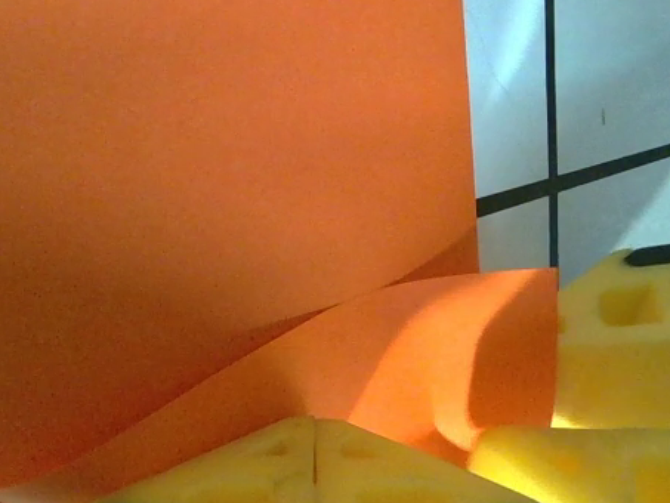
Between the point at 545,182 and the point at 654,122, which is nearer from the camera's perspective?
the point at 545,182

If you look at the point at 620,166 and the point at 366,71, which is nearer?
the point at 366,71

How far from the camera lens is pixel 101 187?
6.9cm

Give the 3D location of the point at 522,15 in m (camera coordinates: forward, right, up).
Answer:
(0.121, 0.039, 0.049)

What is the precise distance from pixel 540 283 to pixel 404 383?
1.28 inches

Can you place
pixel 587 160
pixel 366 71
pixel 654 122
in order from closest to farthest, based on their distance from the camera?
pixel 366 71 → pixel 587 160 → pixel 654 122

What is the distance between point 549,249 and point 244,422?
8.6 centimetres

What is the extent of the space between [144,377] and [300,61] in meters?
0.050

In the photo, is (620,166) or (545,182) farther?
(620,166)

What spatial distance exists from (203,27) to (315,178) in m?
0.028

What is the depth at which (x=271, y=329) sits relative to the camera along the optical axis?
3.46 inches

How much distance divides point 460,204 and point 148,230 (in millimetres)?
63

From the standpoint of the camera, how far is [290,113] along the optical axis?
0.085 meters

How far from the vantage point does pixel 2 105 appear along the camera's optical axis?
6.1cm

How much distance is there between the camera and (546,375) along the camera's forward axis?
11.5cm

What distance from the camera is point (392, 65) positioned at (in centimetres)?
9.7

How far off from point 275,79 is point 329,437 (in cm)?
5.1

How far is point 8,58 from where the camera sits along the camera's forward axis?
6.0cm

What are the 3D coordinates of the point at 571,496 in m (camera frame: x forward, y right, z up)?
(0.087, 0.034, -0.035)

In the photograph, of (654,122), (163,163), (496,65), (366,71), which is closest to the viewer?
(163,163)

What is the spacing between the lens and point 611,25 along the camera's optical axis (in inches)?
5.77

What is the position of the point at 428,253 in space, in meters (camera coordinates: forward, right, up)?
(0.109, 0.017, 0.000)

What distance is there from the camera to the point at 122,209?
71 millimetres
